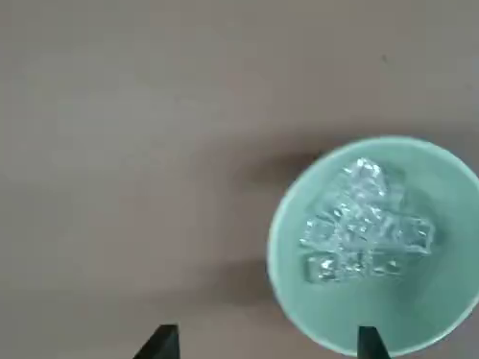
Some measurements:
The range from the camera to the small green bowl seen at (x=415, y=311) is 22.8 centimeters.
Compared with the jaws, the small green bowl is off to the right.
